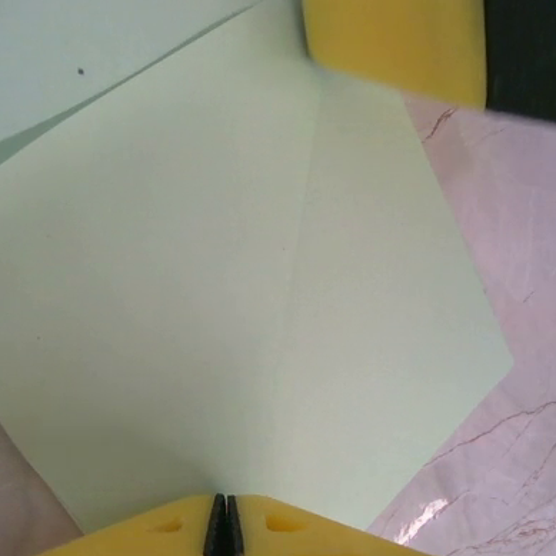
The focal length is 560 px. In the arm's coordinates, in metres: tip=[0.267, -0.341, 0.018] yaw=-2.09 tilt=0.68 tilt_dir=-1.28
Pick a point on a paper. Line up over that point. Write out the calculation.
Paper: pixel (212, 290)
Spot straight below the gripper: (216, 519)
Error right in the image ≈ -0.001 m
Error up in the image ≈ 0.038 m
Image right, in the arm's axes = (cos(yaw), sin(yaw)) = (cos(-2.09), sin(-2.09)) = (-0.496, -0.868)
Image up, in the arm's axes = (-sin(yaw), cos(yaw)) = (0.868, -0.496)
Move = error right × image right + error up × image up = -0.001 × (-0.496, -0.868) + 0.038 × (0.868, -0.496) = (0.033, -0.018) m
New position = tip + move = (0.267, -0.341) + (0.033, -0.018) = (0.300, -0.359) m
Distance to move = √(0.033² + (-0.018)²) = 0.038 m
Already lined up (within 0.02 m)? 0.038 ≥ 0.02, so no
